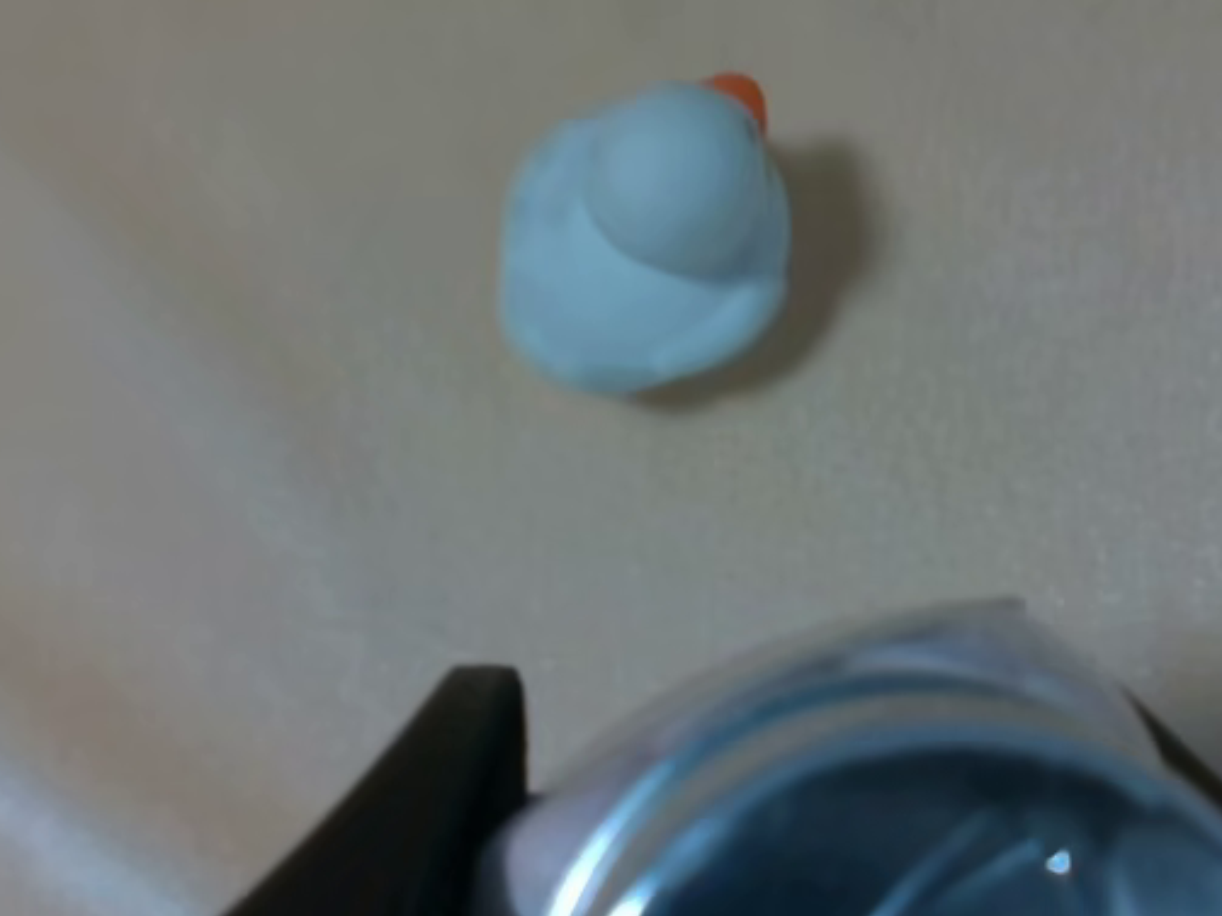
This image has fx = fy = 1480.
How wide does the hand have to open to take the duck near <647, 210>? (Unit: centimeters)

4.8 cm.

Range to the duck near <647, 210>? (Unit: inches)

8.7 in.

